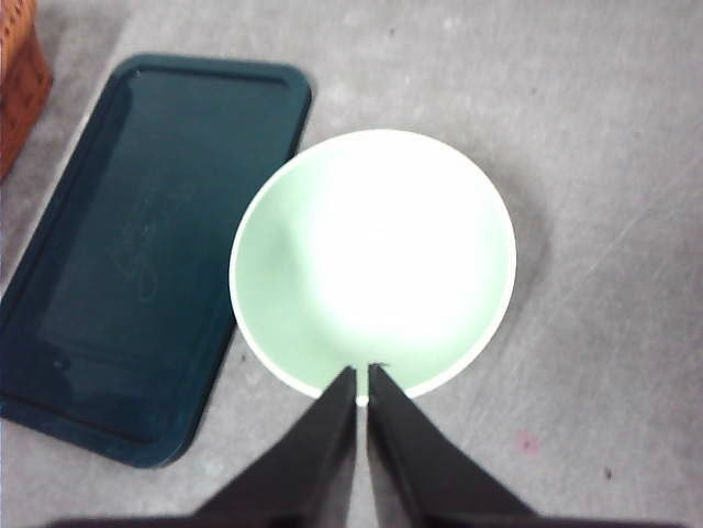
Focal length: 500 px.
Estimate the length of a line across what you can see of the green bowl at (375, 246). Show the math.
True size ~ 13.4 cm
Opposite edges: (230, 288), (514, 244)
Apparent size = sqrt((514 - 230)**2 + (288 - 244)**2) = 287 px
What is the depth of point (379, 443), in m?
0.094
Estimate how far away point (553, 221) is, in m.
0.277
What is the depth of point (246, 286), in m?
0.246
